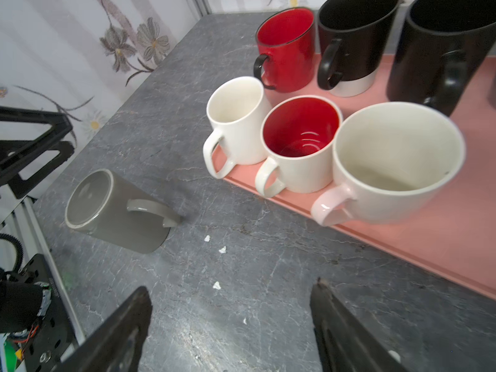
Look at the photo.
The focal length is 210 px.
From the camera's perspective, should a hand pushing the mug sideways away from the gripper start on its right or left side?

Right.

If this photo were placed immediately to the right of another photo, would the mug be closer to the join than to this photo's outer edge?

Yes.

